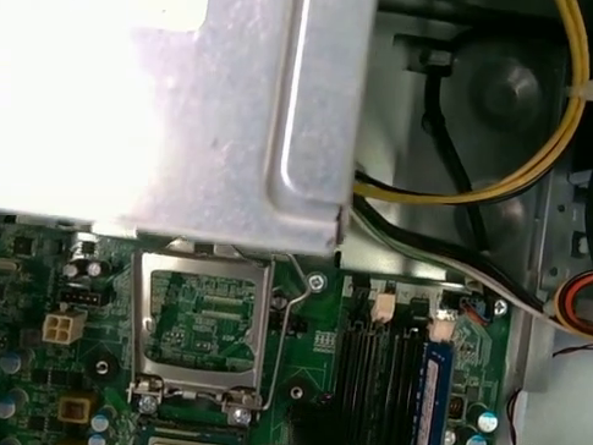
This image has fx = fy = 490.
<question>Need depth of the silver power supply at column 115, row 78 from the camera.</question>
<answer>Approx. 45 mm</answer>
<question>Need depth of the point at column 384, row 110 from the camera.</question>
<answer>Approx. 203 mm</answer>
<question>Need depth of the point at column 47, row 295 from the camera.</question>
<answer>Approx. 182 mm</answer>
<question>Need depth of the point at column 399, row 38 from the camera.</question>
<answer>Approx. 203 mm</answer>
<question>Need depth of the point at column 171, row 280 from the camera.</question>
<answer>Approx. 185 mm</answer>
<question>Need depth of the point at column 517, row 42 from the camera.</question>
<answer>Approx. 206 mm</answer>
